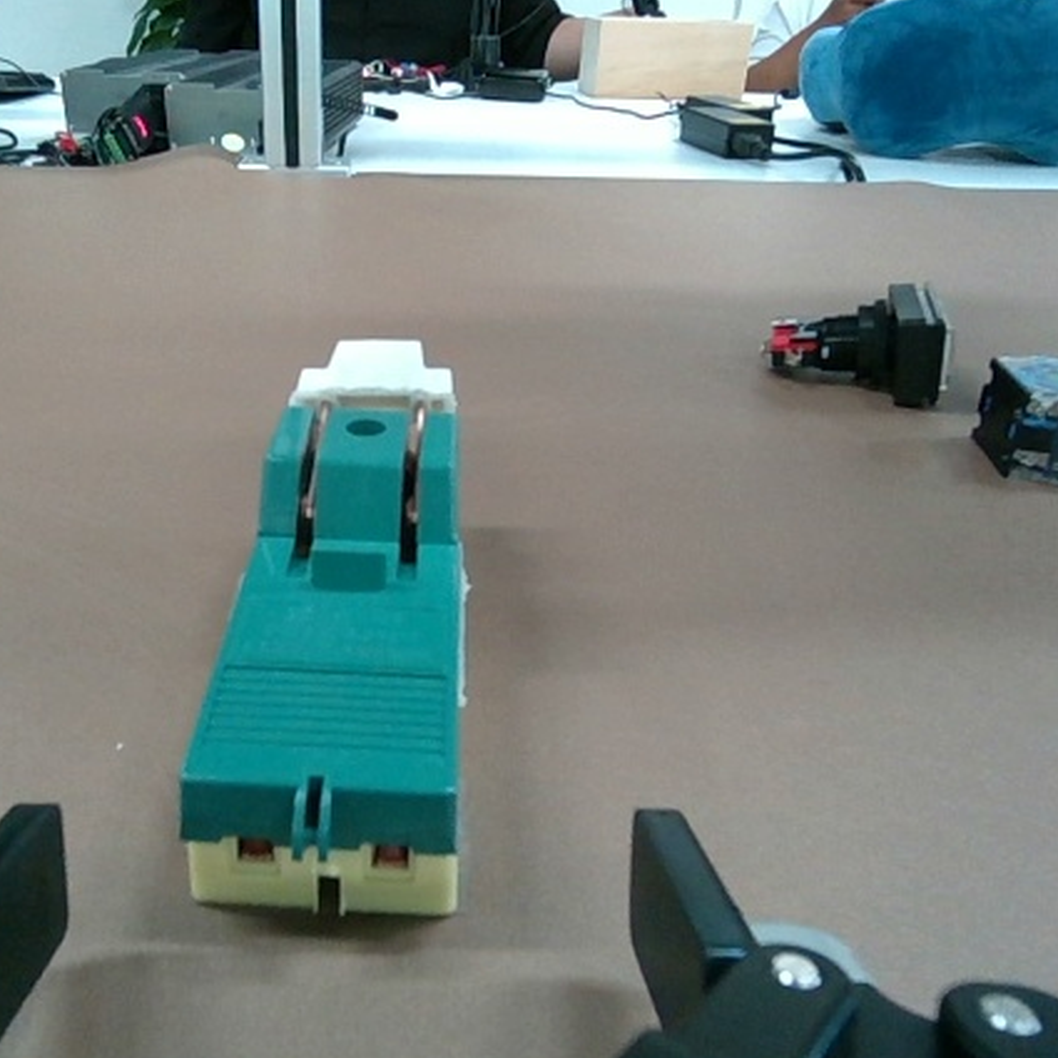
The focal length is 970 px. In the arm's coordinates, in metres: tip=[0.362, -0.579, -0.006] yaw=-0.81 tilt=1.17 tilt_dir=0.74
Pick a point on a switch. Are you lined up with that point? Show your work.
Switch: pixel (339, 638)
Going straight down, the gripper lands at: (348, 863)
Gap right in the image ~ -0.003 m
Gap up in the image ~ 0.026 m
Image right, in the arm's axes = (cos(yaw), sin(yaw)) = (cos(-0.81), sin(-0.81)) = (0.689, -0.724)
Image up, in the arm's axes = (-sin(yaw), cos(yaw)) = (0.724, 0.689)
Move = gap right * image right + gap up * image up = -0.003 * (0.689, -0.724) + 0.026 * (0.724, 0.689) = (0.017, 0.020) m
Goal = tip + move = (0.362, -0.579) + (0.017, 0.020) = (0.379, -0.559) m
Length of the move = sqrt(0.017**2 + 0.020**2) = 0.026 m
Lined up (within 0.02 m)? 0.026 >= 0.02, so no
